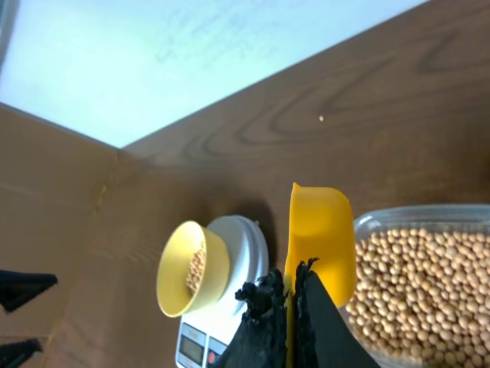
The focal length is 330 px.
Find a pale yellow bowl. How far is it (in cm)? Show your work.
Location: (168, 287)
Endpoints: (188, 311), (199, 225)
Size in pixels = sqrt((199 - 188)**2 + (311 - 225)**2) = 87 px
Real size ~ 11.1 cm
Depth = focal length * real size / size in pixels = 330 * 11.1 / 87 = 42.1 cm
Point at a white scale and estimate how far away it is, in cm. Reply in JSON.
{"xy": [207, 325], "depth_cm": 44.1}
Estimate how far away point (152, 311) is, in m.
0.603
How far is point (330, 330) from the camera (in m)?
0.065
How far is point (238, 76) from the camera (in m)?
0.605
